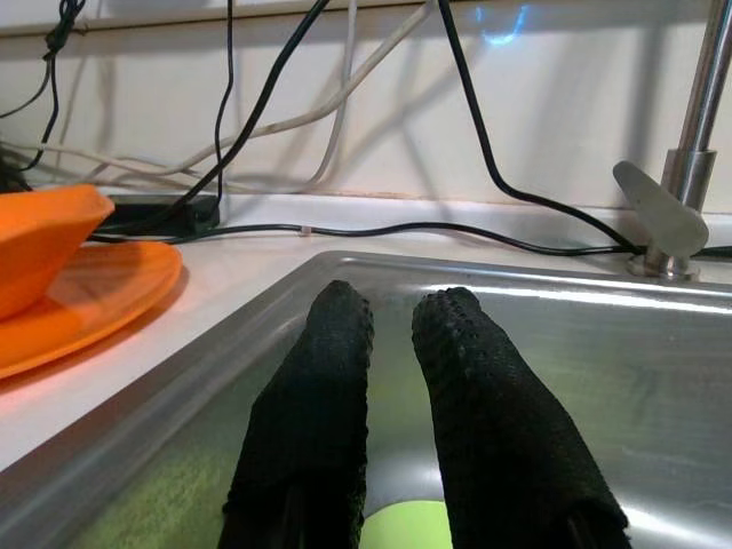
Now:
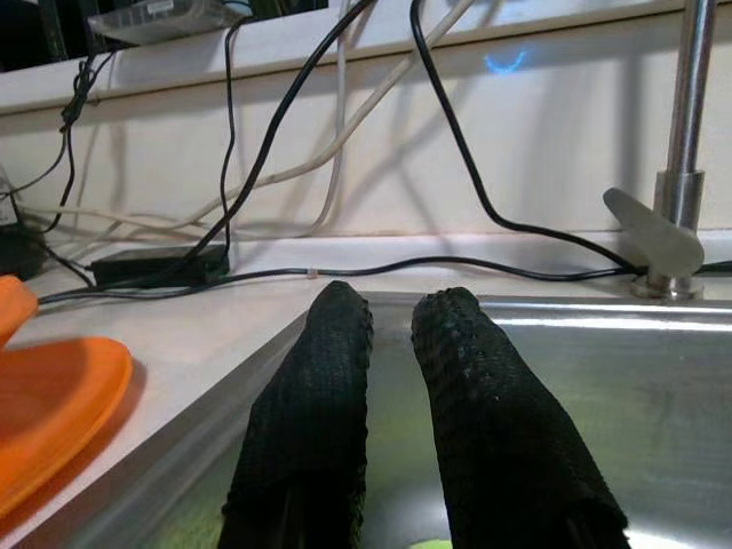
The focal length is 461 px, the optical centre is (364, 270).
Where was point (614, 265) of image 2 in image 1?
[613, 243]
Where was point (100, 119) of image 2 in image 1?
[87, 51]
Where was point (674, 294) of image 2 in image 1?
[670, 274]
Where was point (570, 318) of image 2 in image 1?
[565, 292]
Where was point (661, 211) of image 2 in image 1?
[669, 189]
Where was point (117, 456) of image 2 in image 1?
[99, 398]
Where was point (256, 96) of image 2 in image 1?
[257, 39]
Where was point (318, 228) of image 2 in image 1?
[314, 184]
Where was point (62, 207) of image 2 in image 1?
[44, 144]
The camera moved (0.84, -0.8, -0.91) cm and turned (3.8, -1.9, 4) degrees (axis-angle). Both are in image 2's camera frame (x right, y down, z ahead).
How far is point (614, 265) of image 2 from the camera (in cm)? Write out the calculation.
In image 1: (613, 243)
Lens distortion: small
With the camera's turn undone = (613, 243) rotated by (-3.8, 1.9, -4) degrees = (631, 255)
Parallax in x = 631 - 614 = 17 px
Pixels from centre = 631 - 364 = 267 px
Depth = (focal length * move right - pixels from centre * move ahead) / parallax = (461 * 0.84 - 267 * (-0.91)) / 17 = (387.24 - (-242.97)) / 17 = 630.21 / 17 = 37.1 cm
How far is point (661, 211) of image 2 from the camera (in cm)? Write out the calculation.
In image 1: (669, 189)
Lens distortion: small
With the camera's turn undone = (669, 189) rotated by (-3.8, 1.9, -4) degrees = (682, 197)
Parallax in x = 682 - 661 = 21 px
Pixels from centre = 682 - 364 = 318 px
Depth = (focal length * move right - pixels from centre * move ahead) / parallax = (461 * 0.84 - 318 * (-0.91)) / 21 = (387.24 - (-289.38)) / 21 = 676.62 / 21 = 32.2 cm
